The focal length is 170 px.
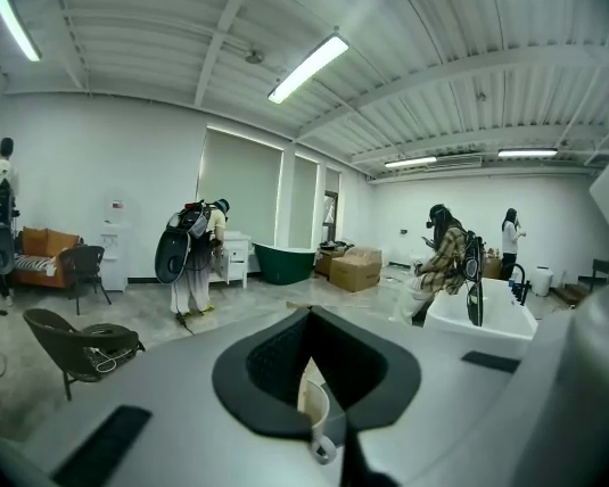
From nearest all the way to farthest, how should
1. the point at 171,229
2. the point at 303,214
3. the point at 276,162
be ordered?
the point at 171,229, the point at 276,162, the point at 303,214

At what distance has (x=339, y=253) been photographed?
336.0 centimetres

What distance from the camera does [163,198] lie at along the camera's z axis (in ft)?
6.628

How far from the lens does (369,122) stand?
7.492 feet

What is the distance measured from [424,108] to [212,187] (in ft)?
11.811

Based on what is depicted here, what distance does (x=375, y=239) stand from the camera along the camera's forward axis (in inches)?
204.40

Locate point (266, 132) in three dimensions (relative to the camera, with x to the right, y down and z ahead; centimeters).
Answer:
(-74.8, -217.2, 292.8)

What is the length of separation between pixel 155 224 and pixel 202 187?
92.5cm

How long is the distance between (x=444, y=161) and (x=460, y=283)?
134.50 inches

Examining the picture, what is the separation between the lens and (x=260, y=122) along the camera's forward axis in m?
2.517

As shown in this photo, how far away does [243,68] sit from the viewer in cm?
140.9

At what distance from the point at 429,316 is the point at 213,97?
359.8 cm

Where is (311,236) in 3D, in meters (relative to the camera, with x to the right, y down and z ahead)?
(0.165, -0.176, 4.132)

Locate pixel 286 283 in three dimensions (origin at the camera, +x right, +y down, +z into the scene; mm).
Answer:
(-310, 696, 2923)

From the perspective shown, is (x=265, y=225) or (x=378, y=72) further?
(x=265, y=225)

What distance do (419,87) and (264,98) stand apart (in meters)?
2.136

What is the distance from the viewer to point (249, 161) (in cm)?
289.0

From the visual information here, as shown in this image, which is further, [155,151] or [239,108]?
[239,108]

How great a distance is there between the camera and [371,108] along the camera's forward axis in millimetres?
2085

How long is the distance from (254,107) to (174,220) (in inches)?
89.58

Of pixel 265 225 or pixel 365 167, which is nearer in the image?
pixel 265 225

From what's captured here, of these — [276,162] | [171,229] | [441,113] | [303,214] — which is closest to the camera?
[171,229]

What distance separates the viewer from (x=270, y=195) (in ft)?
10.841
